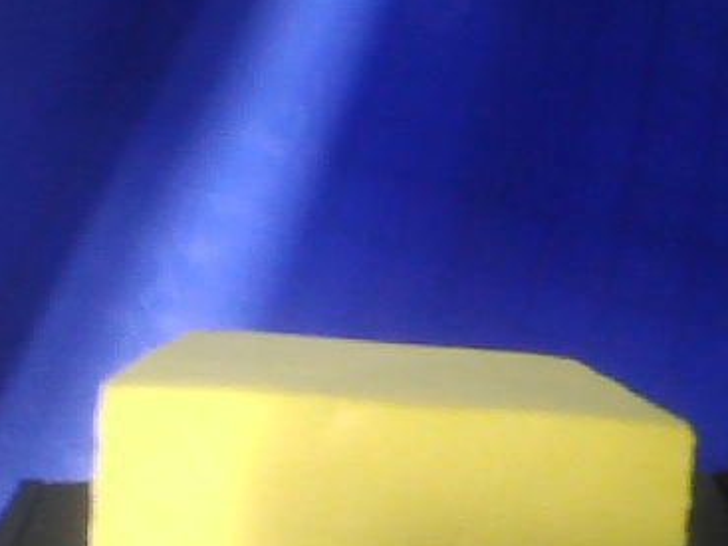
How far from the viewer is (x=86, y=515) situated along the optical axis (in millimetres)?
99

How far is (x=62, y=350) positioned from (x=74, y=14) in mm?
136

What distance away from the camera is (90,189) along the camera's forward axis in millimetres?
431

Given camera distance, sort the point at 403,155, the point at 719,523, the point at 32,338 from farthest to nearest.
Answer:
the point at 403,155
the point at 32,338
the point at 719,523

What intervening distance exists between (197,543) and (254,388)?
0.044 feet

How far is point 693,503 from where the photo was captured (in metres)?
0.100

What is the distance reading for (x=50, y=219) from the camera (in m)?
0.418

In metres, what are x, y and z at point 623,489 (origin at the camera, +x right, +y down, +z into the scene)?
(0.023, 0.019, 0.087)

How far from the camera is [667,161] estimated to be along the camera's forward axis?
441 millimetres

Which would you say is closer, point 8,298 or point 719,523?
point 719,523

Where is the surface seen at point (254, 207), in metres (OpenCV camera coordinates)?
(-0.048, -0.029, 0.431)

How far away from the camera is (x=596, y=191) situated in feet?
1.426

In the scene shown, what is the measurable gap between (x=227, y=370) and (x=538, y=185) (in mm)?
360

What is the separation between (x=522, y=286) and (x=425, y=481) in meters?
0.335

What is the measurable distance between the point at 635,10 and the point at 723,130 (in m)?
0.077

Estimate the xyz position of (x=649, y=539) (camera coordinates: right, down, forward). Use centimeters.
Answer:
(2.6, 2.4, 8.8)

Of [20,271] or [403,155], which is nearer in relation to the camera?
[20,271]

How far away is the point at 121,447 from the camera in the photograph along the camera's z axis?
0.082m

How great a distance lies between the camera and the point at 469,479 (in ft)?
0.277

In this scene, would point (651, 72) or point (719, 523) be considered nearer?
point (719, 523)

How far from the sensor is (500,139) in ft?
1.468

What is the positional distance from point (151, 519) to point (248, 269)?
0.337 metres

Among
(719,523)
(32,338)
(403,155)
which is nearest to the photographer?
(719,523)
